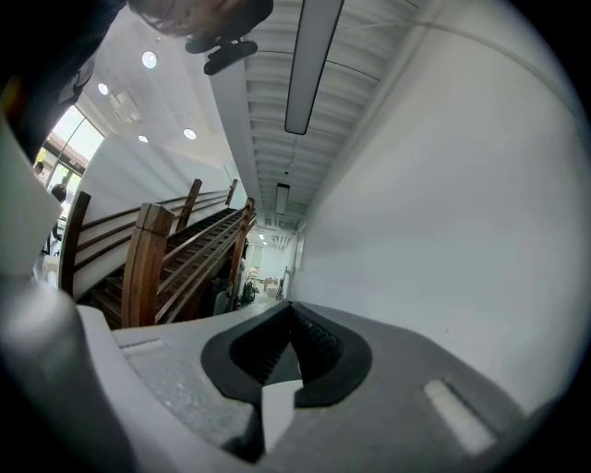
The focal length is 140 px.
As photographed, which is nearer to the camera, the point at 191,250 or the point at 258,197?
the point at 191,250

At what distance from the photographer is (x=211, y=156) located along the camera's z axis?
2.72 m

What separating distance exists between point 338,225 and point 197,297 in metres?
2.00

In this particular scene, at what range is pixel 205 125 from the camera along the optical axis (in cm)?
183.6

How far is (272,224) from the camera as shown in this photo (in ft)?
12.73

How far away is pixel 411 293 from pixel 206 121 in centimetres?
318.3

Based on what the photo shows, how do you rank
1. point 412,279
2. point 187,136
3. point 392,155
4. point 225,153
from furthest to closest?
point 225,153, point 187,136, point 392,155, point 412,279

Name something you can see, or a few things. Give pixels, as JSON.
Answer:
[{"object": "wooden staircase", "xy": [158, 260]}]

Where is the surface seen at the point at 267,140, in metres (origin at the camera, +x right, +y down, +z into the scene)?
(-0.314, -1.197, 1.583)

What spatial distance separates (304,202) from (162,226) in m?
2.71

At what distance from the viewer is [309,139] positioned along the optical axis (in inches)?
57.31

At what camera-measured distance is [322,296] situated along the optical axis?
127.2cm

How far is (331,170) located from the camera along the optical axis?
72.04 inches

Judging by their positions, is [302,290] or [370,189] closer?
[370,189]

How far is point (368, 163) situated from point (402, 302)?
2.917ft

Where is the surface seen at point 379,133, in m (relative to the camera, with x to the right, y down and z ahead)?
(0.586, -0.665, 0.708)

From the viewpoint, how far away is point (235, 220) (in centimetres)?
281.8

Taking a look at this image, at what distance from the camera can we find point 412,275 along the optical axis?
40.7cm
